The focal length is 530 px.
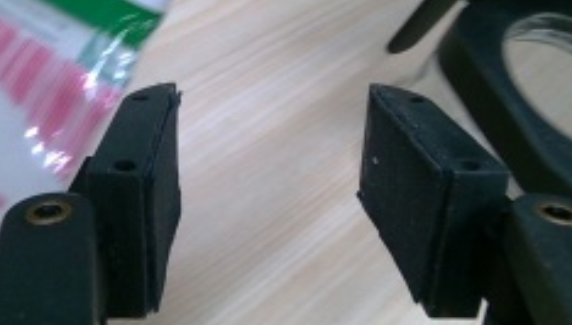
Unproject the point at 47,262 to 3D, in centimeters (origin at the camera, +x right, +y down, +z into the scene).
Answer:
(-2.8, 1.2, 6.1)

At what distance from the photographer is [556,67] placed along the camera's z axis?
29.8 centimetres

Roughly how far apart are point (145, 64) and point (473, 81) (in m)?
0.14

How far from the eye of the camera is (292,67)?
0.818 ft

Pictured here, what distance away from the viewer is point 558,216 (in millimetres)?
76

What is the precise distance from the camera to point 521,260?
70 mm

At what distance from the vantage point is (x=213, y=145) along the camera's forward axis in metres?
0.22

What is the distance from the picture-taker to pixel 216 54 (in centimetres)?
24.1

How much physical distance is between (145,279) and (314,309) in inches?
4.89

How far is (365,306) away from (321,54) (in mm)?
121

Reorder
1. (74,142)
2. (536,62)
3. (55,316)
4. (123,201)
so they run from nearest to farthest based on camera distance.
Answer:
1. (55,316)
2. (123,201)
3. (74,142)
4. (536,62)

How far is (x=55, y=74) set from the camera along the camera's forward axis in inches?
4.99

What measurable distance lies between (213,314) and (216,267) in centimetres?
1.6

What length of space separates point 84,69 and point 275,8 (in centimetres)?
15.8

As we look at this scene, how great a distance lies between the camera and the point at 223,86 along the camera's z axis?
0.23m

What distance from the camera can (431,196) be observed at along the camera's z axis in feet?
0.27

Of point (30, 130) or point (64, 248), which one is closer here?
point (64, 248)

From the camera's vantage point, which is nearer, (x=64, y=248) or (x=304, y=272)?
(x=64, y=248)

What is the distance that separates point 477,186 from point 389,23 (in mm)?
220

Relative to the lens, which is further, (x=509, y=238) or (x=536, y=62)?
(x=536, y=62)

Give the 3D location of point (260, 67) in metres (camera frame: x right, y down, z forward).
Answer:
(-0.012, -0.044, 0.244)

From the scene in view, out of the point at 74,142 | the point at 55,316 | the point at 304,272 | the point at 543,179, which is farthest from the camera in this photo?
the point at 304,272

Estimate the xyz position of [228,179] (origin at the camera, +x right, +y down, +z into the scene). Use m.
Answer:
(-0.023, 0.007, 0.210)
